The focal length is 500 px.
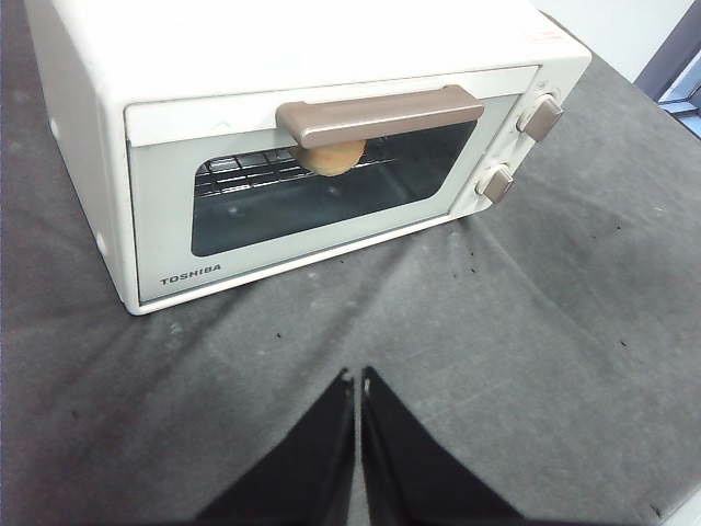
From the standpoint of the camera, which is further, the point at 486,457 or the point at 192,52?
the point at 486,457

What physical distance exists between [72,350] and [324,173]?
0.698 ft

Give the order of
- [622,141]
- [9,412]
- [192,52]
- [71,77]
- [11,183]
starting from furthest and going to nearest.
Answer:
[622,141] > [11,183] > [9,412] > [71,77] > [192,52]

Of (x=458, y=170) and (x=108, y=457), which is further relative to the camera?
(x=458, y=170)

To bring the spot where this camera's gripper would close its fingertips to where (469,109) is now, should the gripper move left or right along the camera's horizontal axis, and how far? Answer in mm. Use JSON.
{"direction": "right", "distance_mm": 69}

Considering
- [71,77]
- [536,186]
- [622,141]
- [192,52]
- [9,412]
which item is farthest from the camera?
[622,141]

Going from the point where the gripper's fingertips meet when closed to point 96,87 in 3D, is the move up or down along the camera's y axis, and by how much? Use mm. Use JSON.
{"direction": "up", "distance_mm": 103}

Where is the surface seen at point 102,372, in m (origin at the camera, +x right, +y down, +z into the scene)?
(-0.173, 0.073, 0.338)

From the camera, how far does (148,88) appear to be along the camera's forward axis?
21.8cm

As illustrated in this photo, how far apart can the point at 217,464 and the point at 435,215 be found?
0.962 ft

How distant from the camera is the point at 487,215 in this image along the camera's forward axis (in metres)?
0.564

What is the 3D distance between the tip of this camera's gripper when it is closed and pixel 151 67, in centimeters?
17.3

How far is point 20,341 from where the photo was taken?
1.101 ft

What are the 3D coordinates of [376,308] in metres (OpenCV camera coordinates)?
(0.015, 0.039, 0.436)

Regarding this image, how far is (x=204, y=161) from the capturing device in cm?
26.8

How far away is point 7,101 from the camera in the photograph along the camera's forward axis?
1.532 ft

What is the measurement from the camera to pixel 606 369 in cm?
47.0

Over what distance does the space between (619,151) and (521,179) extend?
0.227 metres

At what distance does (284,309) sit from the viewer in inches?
16.10

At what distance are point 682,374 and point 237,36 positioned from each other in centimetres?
50.5

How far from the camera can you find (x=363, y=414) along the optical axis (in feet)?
0.318

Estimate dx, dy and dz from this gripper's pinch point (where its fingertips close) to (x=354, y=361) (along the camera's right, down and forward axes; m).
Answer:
(-0.004, 0.051, 0.265)

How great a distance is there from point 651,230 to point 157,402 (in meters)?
0.608

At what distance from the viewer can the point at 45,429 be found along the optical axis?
0.307 meters

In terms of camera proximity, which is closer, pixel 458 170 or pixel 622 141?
pixel 458 170

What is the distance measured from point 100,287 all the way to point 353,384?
1.088ft

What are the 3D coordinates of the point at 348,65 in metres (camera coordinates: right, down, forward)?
(-0.005, -0.109, 0.274)
